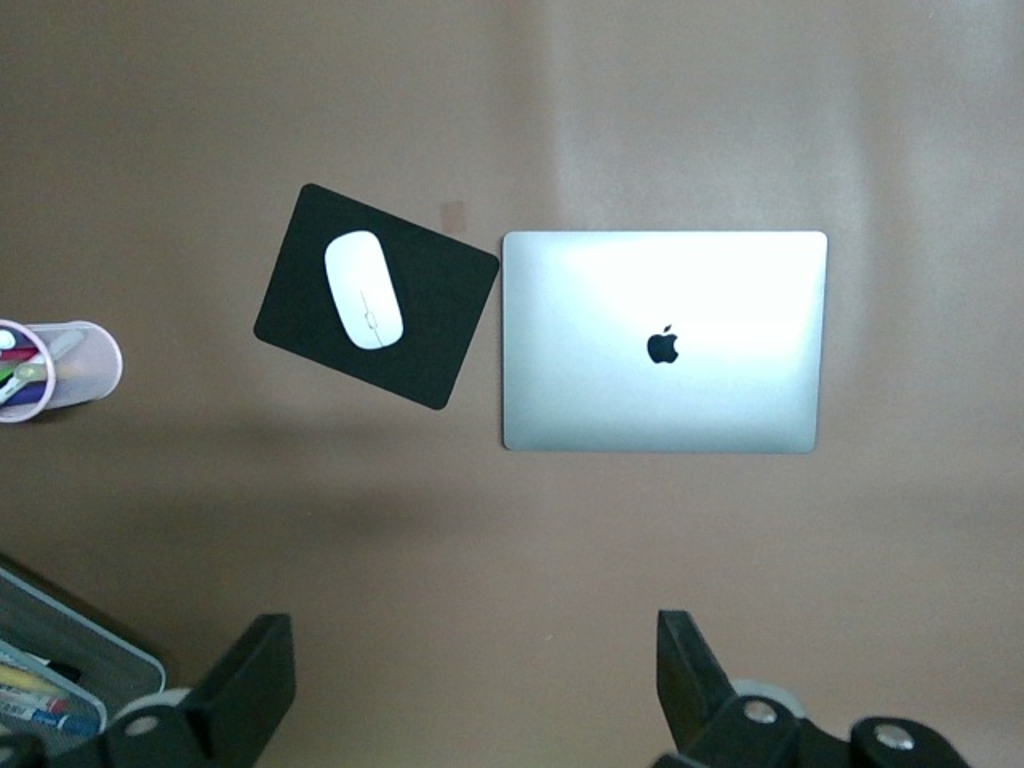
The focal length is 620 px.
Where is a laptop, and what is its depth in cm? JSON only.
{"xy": [669, 343], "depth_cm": 59.2}
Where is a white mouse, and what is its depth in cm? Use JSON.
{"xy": [354, 256], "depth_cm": 58.6}
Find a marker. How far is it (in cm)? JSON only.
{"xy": [72, 724], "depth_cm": 63.2}
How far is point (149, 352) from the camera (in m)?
0.630
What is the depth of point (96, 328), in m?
0.623
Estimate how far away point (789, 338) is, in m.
0.585
